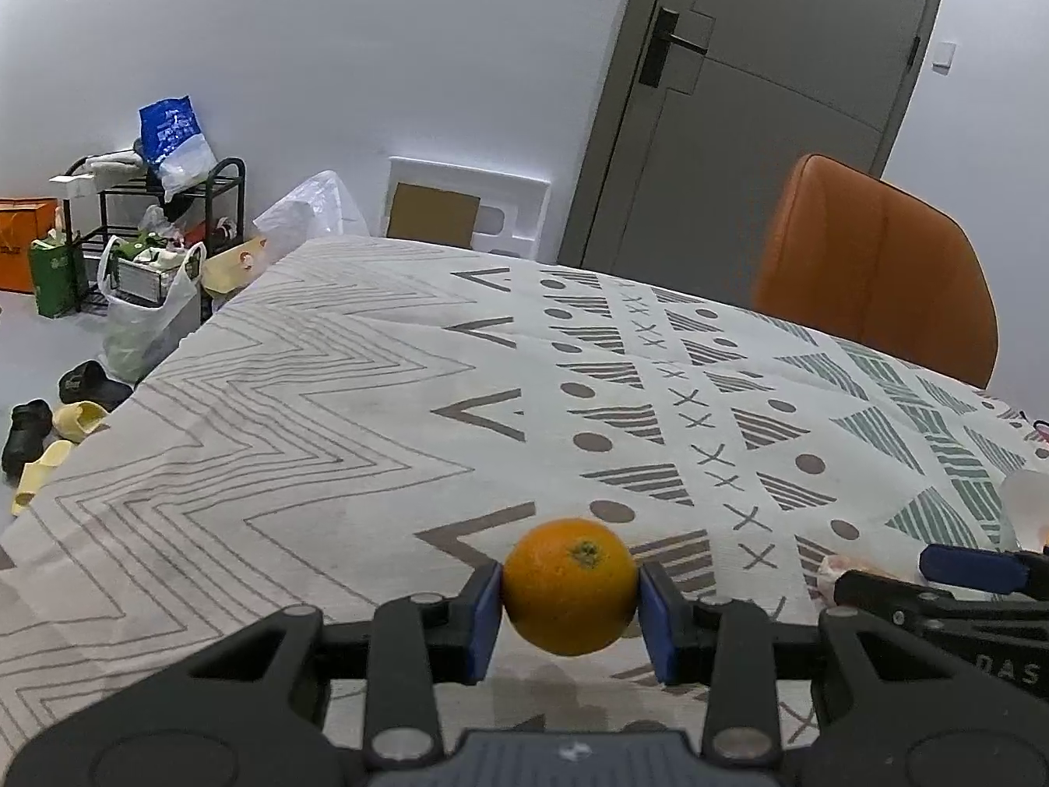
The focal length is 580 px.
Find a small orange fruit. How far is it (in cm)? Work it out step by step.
Position in the image: (568, 579)
Edges: (569, 518), (569, 655)
Span in pixels = 655 - 518 = 137 px
True span ≈ 3.5 cm
Depth = focal length × true span / span in pixels = 580 × 3.5 / 137 = 14.8 cm
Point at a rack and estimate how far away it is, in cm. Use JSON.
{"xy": [227, 178], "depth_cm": 138.1}
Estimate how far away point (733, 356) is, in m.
0.40
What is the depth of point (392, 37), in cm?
124.8
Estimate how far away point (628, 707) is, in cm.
17.1
